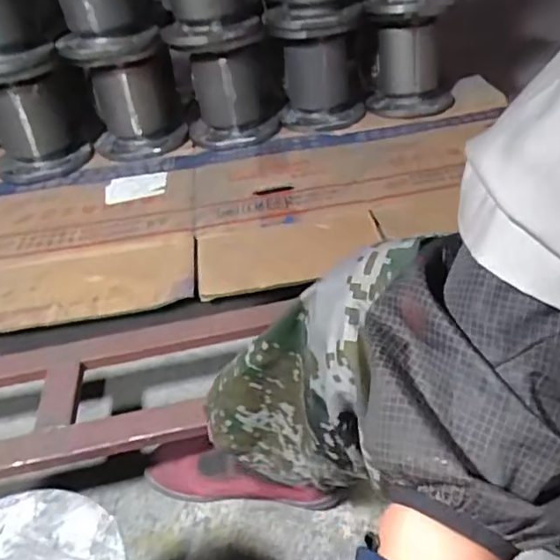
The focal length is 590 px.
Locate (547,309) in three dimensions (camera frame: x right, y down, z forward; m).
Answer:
(0.112, 0.012, 0.239)

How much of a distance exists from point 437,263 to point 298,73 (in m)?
0.92

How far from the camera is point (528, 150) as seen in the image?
0.22 m

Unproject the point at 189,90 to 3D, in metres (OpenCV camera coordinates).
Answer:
(-0.198, -0.415, 1.285)

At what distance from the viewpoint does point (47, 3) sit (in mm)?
992

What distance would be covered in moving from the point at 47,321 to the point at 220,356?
0.770ft

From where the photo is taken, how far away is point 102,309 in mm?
797

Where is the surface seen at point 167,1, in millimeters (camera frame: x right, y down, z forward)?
(-202, -501, 1054)

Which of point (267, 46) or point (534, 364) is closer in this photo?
point (534, 364)

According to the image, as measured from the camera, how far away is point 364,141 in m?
1.09

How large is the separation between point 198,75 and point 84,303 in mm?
516

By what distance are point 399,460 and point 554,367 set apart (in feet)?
0.24

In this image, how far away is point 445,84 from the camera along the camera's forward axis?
4.142 ft

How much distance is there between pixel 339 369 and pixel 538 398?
0.12 m

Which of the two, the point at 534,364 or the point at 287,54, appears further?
the point at 287,54

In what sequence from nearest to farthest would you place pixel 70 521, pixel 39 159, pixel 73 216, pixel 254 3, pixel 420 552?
pixel 420 552
pixel 70 521
pixel 73 216
pixel 39 159
pixel 254 3

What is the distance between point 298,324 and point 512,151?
0.20m

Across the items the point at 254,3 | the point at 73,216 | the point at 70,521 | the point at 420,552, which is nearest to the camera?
the point at 420,552

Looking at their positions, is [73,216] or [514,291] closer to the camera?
[514,291]

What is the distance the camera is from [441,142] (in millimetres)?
1062

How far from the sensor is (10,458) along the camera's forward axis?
0.63 m

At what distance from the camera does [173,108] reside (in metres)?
1.17

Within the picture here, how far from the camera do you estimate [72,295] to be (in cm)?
82.2
